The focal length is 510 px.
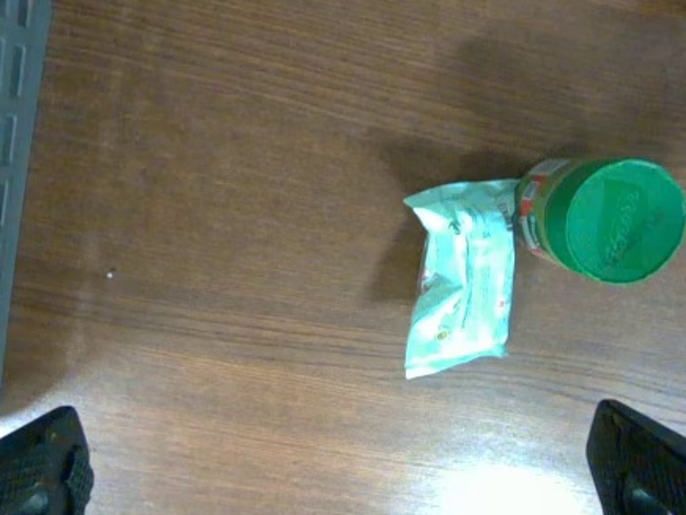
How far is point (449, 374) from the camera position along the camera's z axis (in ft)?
1.204

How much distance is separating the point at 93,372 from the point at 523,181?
0.318 meters

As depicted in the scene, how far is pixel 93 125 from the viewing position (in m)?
0.324

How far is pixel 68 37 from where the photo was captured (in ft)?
1.030

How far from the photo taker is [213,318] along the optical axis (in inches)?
13.83

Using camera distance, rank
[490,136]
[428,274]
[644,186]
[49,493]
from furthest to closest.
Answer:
[490,136] > [428,274] > [644,186] > [49,493]

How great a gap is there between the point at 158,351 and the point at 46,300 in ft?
0.269

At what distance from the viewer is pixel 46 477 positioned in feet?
0.278

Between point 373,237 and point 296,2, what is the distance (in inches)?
6.17

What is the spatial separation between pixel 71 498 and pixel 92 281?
27.8 cm

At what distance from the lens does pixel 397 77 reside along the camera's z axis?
32.8 cm

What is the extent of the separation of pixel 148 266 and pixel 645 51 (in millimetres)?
359

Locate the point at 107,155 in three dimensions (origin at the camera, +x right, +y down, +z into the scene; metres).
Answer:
(-0.152, -0.066, 0.328)

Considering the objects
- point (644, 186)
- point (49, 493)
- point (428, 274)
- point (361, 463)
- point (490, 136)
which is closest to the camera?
point (49, 493)

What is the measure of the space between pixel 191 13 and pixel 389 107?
0.450 ft

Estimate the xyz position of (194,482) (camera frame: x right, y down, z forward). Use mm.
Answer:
(-109, 164, 373)

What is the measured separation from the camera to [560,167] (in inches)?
11.64

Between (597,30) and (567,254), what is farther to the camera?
(597,30)

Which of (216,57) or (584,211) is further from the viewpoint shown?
(216,57)

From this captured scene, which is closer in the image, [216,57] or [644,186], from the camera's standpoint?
[644,186]

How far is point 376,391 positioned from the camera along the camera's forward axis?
0.367 metres

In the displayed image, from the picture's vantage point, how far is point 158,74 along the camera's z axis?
0.321m

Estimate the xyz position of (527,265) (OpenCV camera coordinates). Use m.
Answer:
(0.128, 0.005, 0.355)
